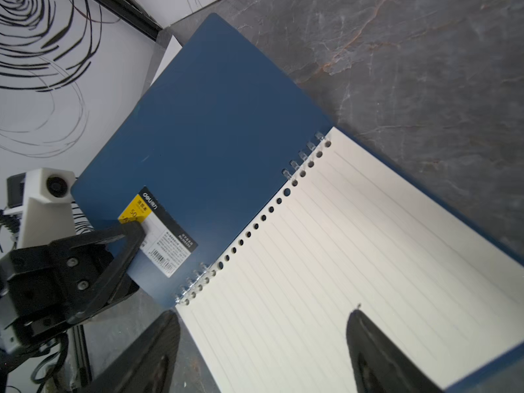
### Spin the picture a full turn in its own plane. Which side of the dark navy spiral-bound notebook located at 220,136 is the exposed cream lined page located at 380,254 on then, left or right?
Right

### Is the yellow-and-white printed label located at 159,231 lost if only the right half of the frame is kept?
Yes

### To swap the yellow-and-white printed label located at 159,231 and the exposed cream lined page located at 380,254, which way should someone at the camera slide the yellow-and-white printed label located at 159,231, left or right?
Right

